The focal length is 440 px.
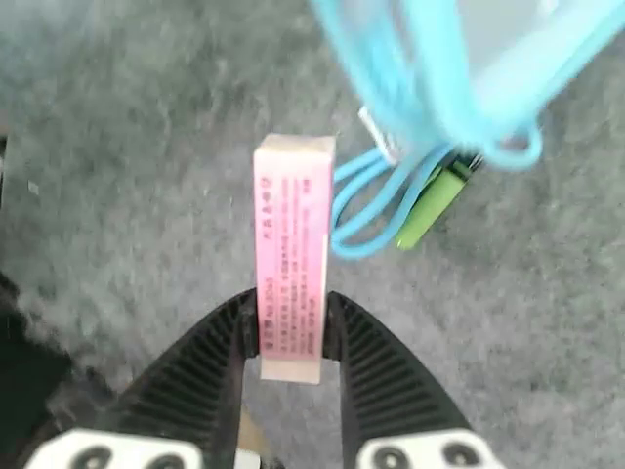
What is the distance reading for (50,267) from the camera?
0.224 m

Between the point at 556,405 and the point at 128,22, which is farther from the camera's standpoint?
the point at 556,405

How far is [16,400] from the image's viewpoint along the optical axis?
0.203 metres

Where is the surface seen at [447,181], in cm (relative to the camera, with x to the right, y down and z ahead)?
(5.7, -2.4, 20.0)

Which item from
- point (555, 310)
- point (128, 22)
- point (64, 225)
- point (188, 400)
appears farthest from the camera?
point (555, 310)

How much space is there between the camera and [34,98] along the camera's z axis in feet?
0.635

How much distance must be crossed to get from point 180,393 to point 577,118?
0.203 metres

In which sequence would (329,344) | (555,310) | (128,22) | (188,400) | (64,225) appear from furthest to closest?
(555,310)
(64,225)
(128,22)
(329,344)
(188,400)

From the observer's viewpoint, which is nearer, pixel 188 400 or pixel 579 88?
pixel 188 400

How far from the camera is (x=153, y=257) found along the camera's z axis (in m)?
0.223

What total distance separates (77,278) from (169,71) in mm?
116

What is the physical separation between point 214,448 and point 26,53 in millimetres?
191

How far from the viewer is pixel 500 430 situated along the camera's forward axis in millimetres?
270

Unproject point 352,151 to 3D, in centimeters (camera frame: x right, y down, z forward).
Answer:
(1.4, -3.9, 20.5)

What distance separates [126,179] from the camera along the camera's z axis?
0.208m

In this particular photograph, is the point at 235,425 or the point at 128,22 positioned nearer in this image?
the point at 235,425

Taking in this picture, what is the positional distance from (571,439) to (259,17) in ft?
0.974

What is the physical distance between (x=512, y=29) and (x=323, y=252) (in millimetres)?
143

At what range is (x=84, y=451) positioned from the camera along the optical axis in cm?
7.1

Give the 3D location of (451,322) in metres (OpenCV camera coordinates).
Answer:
(0.071, 0.048, 0.241)

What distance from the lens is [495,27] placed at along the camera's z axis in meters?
0.186

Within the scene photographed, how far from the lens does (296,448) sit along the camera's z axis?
0.886ft
